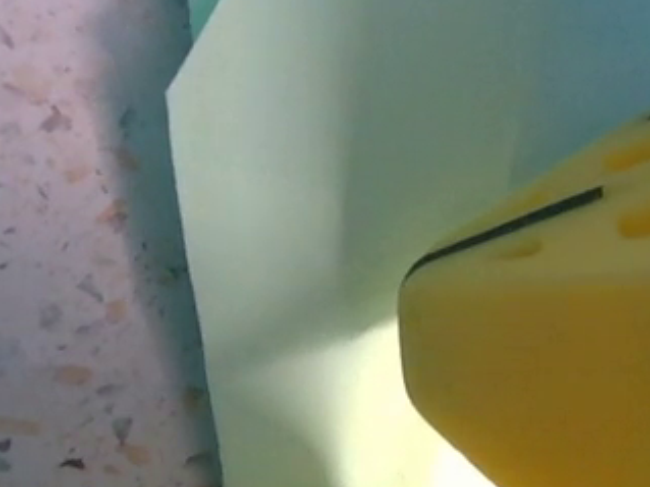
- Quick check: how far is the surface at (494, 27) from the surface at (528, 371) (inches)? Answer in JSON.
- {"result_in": 2.0}
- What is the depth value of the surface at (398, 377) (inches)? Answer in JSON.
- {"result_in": 3.9}
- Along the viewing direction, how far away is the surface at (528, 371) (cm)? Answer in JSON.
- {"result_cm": 6.7}
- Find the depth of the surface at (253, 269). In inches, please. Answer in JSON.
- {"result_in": 3.3}
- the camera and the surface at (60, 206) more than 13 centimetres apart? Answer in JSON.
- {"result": false}
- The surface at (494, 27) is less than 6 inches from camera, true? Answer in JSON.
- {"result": true}
